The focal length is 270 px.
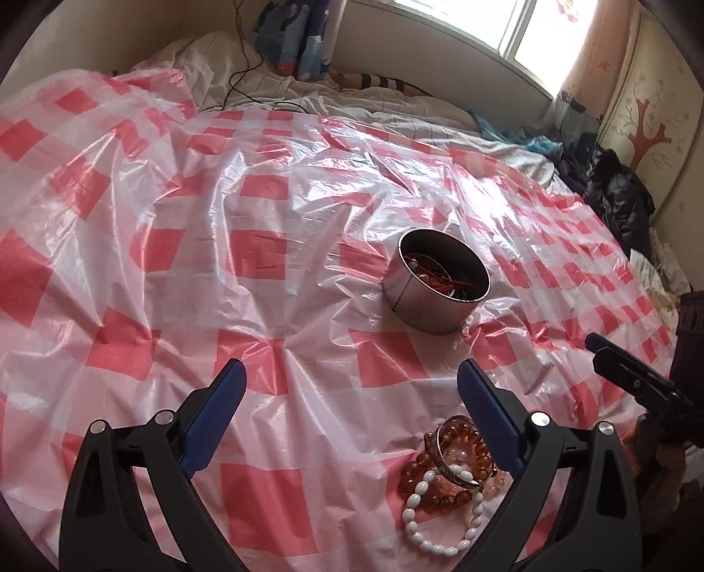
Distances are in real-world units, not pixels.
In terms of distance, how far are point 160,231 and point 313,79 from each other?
31.34 inches

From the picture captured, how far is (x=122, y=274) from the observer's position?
16.8 cm

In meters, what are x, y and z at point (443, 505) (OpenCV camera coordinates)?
(0.062, 0.146, 0.128)

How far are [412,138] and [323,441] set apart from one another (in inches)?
28.60

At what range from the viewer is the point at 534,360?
0.732ft

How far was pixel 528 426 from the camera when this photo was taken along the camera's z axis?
6.2 centimetres

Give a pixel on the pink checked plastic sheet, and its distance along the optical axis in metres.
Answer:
(220, 247), 0.228 metres

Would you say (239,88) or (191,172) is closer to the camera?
(191,172)

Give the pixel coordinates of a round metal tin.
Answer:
[436,286]

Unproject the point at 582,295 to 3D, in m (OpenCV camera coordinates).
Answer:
(0.414, 0.016, 0.351)

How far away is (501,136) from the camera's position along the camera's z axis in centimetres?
92.6

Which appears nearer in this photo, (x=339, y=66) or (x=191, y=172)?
(x=191, y=172)

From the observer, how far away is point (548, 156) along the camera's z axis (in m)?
0.862

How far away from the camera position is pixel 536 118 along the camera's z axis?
3.220 ft

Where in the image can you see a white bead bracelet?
[440, 519]

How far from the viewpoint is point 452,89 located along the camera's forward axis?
0.898 metres

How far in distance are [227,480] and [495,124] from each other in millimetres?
1524

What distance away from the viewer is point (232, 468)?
0.386 ft

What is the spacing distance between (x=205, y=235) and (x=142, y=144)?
0.570 feet

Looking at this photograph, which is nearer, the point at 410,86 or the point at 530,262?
the point at 530,262

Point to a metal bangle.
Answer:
[444,469]
